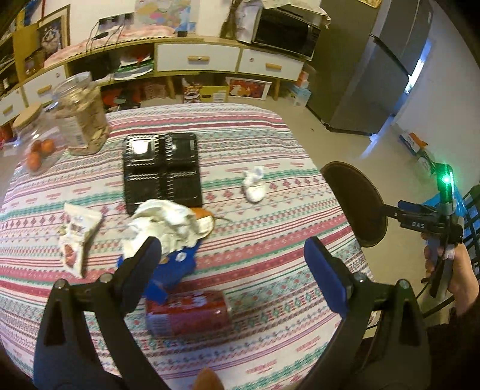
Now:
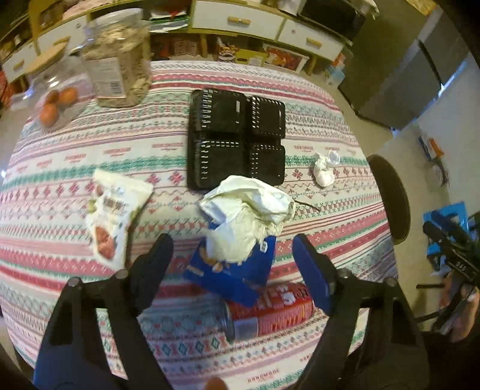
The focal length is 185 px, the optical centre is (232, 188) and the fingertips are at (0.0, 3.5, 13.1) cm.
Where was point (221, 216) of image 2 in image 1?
[139, 231]
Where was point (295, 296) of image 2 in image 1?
[207, 300]
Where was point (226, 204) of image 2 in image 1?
[141, 221]
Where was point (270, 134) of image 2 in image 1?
[181, 163]
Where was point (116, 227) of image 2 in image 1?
[78, 244]
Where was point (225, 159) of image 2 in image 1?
[147, 188]
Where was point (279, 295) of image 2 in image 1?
[192, 298]
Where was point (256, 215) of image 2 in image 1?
[170, 230]
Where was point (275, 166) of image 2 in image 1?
[187, 189]
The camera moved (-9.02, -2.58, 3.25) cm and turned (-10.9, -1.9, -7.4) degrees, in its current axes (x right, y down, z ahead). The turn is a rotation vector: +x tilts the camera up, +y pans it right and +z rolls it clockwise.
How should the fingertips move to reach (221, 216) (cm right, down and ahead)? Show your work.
In image 1: (139, 231)
Lens distortion: too large to triangulate
Depth by eye: about 15.8 cm
Right of the camera = (x - centre x) * depth / focal length = (221 - 232) * 15.8 / 185 = -0.9 cm
Down from the camera = (y - centre y) * depth / focal length = (216 - 188) * 15.8 / 185 = 2.4 cm
Offset = (right, down, depth) - fingertips = (-0.9, 2.4, 15.8) - (0.0, 3.5, 13.1) = (-0.9, -1.1, 2.7) cm
Between the fingers? no
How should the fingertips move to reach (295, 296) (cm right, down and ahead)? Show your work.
In image 1: (207, 300)
Lens distortion: too large to triangulate
Depth by eye: about 14.4 cm
Right of the camera: about 6.0 cm
Down from the camera: about 10.1 cm
Offset = (right, down, depth) - fingertips = (6.0, 10.1, 14.4) - (0.0, 3.5, 13.1) = (6.0, 6.6, 1.3) cm
Between the fingers? no
